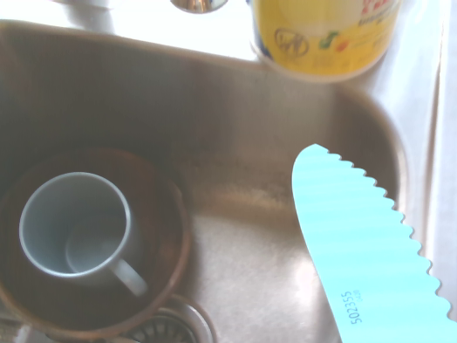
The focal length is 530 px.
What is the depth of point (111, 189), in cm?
44.1
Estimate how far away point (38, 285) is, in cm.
47.2
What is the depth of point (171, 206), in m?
0.495
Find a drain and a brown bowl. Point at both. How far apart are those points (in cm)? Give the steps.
Drain: pixel (166, 333), depth: about 50.5 cm
Brown bowl: pixel (66, 310), depth: about 48.0 cm
Gap across the image: about 8.8 cm
Depth gap = 50.5 - 48.0 = 2.5 cm
Straight-line distance = sqrt(gap across the image^2 + depth gap^2) = sqrt(8.8^2 + 2.5^2) = 9.1 cm
